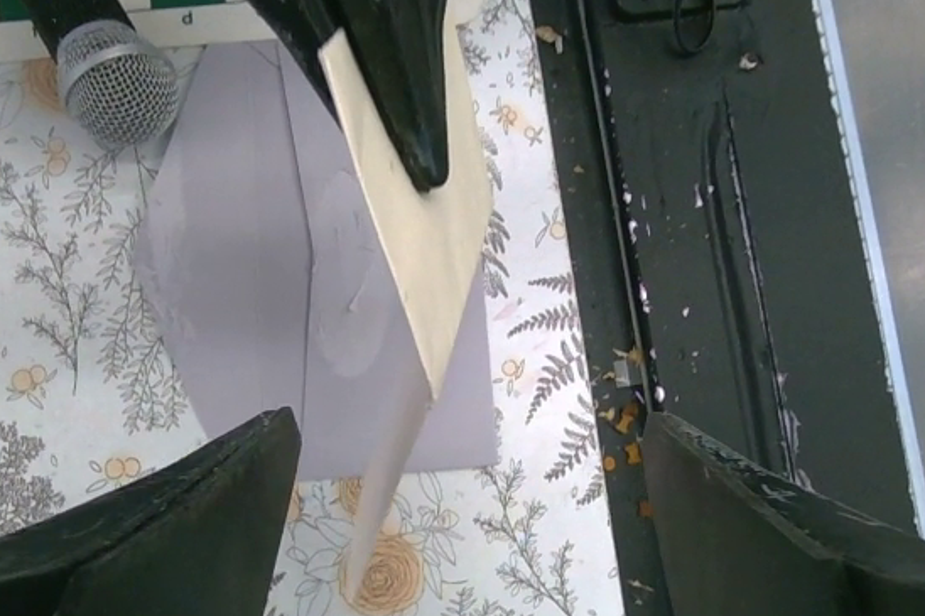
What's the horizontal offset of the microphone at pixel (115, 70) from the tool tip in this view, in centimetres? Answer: left by 15 centimetres
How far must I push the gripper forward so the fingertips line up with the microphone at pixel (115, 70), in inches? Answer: 8 inches
